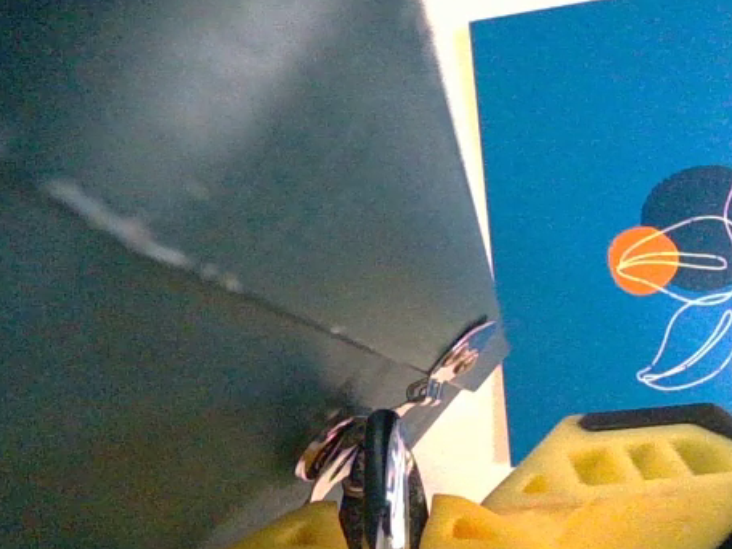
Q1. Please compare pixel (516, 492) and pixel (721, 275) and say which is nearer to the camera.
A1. pixel (516, 492)

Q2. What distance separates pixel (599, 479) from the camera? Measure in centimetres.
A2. 13.1

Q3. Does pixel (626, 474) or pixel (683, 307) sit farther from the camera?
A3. pixel (683, 307)

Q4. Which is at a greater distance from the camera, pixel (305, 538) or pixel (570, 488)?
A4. pixel (570, 488)

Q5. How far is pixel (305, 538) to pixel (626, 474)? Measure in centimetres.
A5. 7.7

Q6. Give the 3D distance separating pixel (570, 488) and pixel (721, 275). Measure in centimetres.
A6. 51.2

